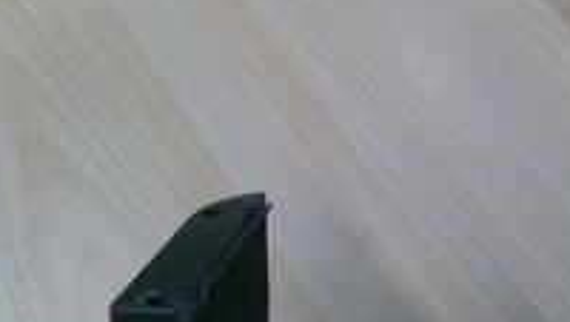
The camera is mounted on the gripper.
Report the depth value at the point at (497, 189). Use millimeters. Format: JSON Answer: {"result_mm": 137}
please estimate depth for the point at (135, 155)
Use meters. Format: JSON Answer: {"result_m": 0.163}
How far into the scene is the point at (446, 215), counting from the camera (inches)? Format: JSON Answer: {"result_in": 5.4}
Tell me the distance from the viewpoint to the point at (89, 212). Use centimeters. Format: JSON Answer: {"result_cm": 15.8}
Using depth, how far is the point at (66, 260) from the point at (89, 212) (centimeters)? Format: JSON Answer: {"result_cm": 1.2}
